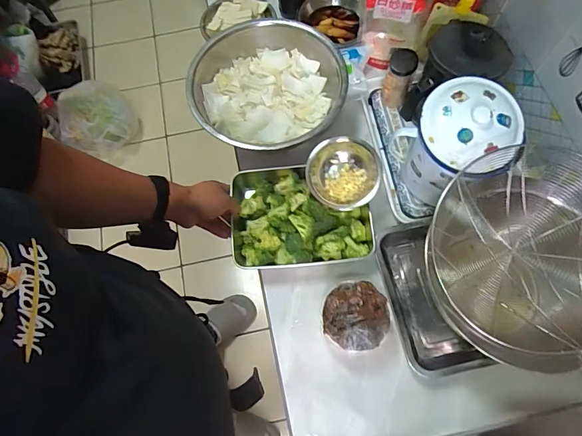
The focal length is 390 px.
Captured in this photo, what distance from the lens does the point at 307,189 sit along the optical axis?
2.371 feet

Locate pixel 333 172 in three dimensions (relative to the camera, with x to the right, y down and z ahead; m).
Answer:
(0.081, -0.087, 0.745)

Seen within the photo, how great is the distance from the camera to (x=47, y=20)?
181.1 cm

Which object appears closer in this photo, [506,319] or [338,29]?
[506,319]

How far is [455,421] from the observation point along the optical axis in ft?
2.051

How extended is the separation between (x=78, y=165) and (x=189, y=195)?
0.169 m

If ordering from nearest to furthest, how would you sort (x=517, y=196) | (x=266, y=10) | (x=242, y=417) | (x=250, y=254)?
(x=517, y=196) → (x=250, y=254) → (x=266, y=10) → (x=242, y=417)

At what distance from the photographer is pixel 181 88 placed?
1.854m

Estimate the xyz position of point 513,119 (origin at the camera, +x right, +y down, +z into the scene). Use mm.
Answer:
(354, -157, 621)

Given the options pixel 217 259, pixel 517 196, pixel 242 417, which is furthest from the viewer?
pixel 217 259

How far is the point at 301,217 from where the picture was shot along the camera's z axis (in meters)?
0.694

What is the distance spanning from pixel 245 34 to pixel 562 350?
0.797 meters

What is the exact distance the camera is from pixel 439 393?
25.28 inches

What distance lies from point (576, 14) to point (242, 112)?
580mm

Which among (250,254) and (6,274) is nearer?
(6,274)

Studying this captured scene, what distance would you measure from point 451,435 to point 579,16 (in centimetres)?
67.4

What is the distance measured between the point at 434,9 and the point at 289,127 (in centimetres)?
36.1

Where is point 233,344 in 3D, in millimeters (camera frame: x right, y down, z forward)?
(-202, 442, 1365)

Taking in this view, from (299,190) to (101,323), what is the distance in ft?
1.552

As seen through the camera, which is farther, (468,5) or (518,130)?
(468,5)

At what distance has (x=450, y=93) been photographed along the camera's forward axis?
629mm

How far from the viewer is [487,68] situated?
67.3cm

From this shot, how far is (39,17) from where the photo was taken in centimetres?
174.8
